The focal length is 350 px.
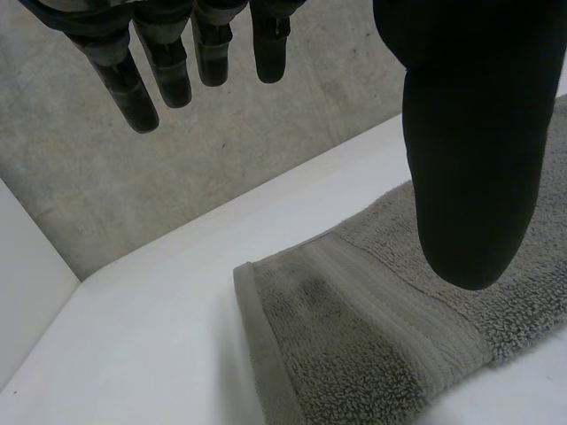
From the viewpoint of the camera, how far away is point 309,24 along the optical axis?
0.639 m

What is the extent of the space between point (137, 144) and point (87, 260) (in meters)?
0.243

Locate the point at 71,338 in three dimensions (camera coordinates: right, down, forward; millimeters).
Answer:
(-264, 153, 427)

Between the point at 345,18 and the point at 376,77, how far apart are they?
127mm

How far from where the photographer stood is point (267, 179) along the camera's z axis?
2.275ft

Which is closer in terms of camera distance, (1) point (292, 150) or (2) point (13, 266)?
(2) point (13, 266)

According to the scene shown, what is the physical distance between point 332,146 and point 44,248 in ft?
1.840

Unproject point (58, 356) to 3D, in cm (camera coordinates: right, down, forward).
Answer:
(-26.0, 16.2, 39.6)

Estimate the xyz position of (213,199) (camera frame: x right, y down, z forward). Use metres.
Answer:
(-0.139, -0.031, 0.680)

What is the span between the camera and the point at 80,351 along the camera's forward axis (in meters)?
0.382

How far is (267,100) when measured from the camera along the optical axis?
657 millimetres

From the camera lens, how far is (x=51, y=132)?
1.929 feet

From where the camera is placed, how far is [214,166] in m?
0.665

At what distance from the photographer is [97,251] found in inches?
25.81

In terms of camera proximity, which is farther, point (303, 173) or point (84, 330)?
point (303, 173)

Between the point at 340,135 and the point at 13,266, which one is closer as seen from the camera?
the point at 13,266

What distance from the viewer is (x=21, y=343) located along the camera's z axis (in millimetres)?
441

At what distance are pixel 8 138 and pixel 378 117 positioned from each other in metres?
0.676

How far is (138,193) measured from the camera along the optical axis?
646 mm

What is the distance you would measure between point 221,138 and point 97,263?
0.337 m

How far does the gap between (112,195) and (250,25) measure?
397mm
